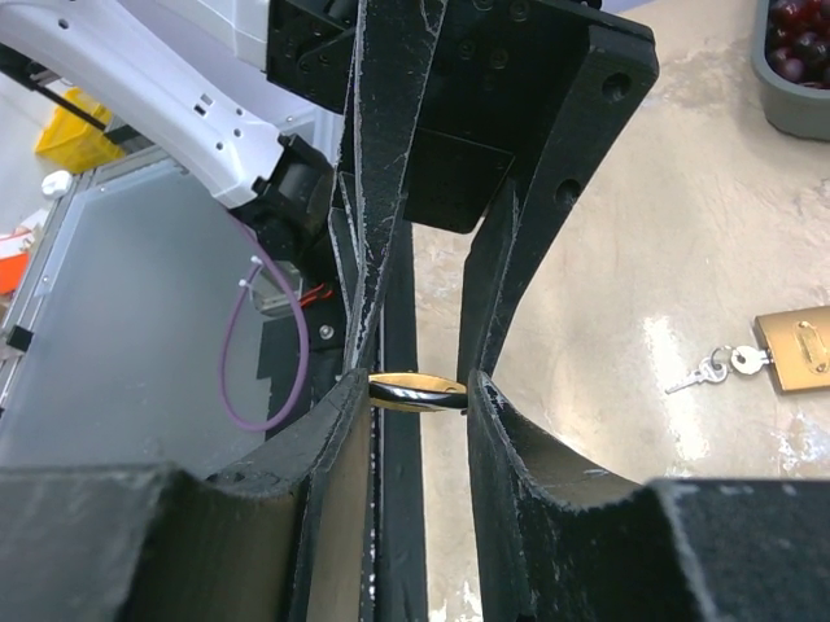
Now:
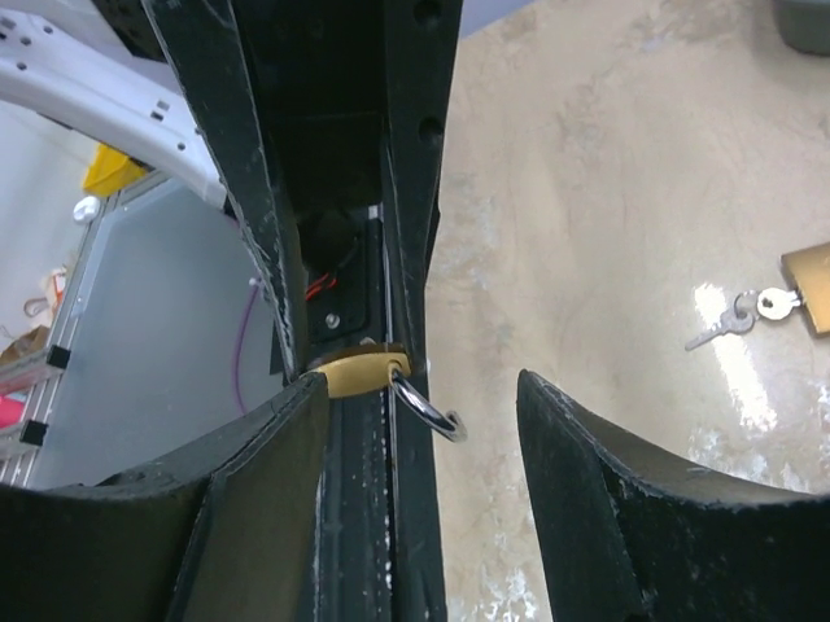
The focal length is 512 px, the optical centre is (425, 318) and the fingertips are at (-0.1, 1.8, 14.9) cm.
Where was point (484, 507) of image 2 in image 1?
[469, 526]
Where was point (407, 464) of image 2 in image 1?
[393, 479]
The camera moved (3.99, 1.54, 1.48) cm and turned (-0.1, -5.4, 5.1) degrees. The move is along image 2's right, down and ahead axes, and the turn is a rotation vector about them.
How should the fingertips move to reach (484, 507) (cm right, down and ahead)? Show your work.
In image 1: (469, 526)
Lens distortion: small
Without the rotation = (469, 526) rotated by (0.1, 5.4, -5.1) degrees = (537, 521)
Shift in x = 537 - 484 = 53 px
Pixels from centre = 537 - 425 = 112 px
Depth = (focal length * move right - pixels from centre * move ahead) / shift = (512 * 3.99 - 112 * 1.48) / 53 = (2042.88 - 165.76) / 53 = 1877.12 / 53 = 35.4 cm
Right of the camera = (x - centre x) * depth / focal length = (484 - 425) * 35.4 / 512 = 4.1 cm
Down from the camera = (y - centre y) * depth / focal length = (507 - 318) * 35.4 / 512 = 13.1 cm
From the fingertips = (right, down, depth) - fingertips = (4.1, 13.1, 35.4) - (-0.1, 1.8, 14.9) = (4.2, 11.3, 20.5) cm
Between the fingers? no
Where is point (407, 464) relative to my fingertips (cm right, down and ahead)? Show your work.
In image 1: (393, 479)
Lens distortion: small
Without the rotation = (393, 479) rotated by (0.1, 5.4, -5.1) degrees = (456, 478)
Shift in x = 456 - 407 = 49 px
Pixels from centre = 456 - 425 = 31 px
Depth = (focal length * move right - pixels from centre * move ahead) / shift = (512 * 3.99 - 31 * 1.48) / 49 = (2042.88 - 45.88) / 49 = 1997 / 49 = 40.8 cm
Right of the camera = (x - centre x) * depth / focal length = (407 - 425) * 40.8 / 512 = -1.4 cm
Down from the camera = (y - centre y) * depth / focal length = (464 - 318) * 40.8 / 512 = 11.6 cm
From the fingertips = (right, down, depth) - fingertips = (-1.4, 11.6, 40.8) - (-0.1, 1.8, 14.9) = (-1.3, 9.8, 25.9) cm
Between the fingers? no
